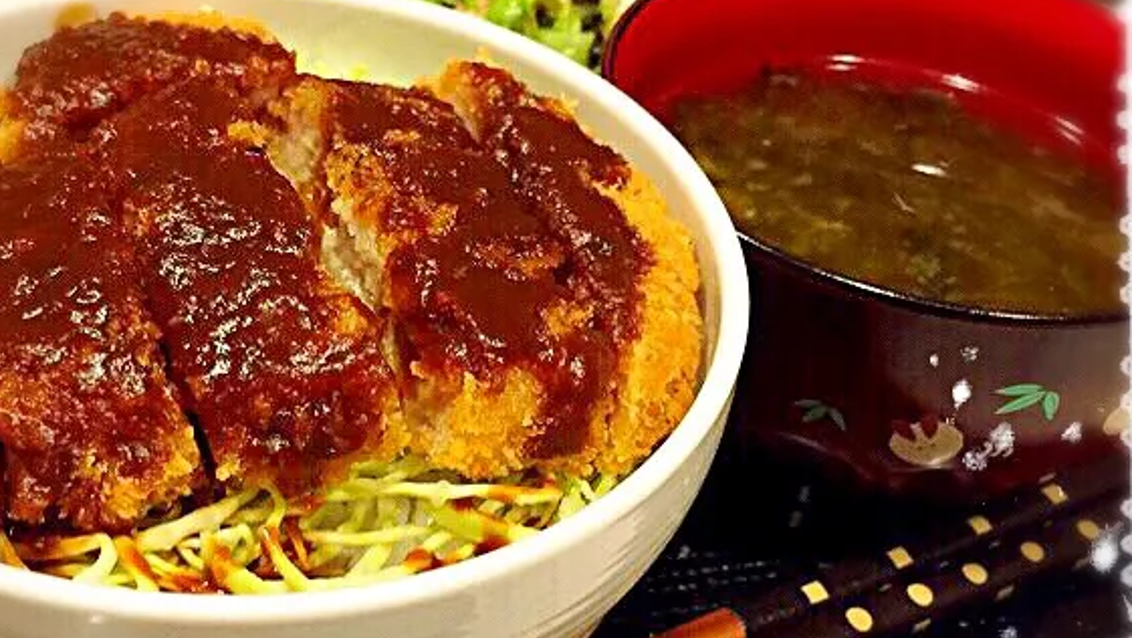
**Is the breaded pork cutlet @ [245, 293] nearer to the camera than the spot at [1104, 130], or the other way round?**
The breaded pork cutlet @ [245, 293] sits closer.

**Is the spot at [263, 495] nearer to the camera than the spot at [771, 65], or the other way round?**
The spot at [263, 495] sits closer.

**How far back from the lens is the spot at [850, 158]?**
43.8 centimeters, roughly.

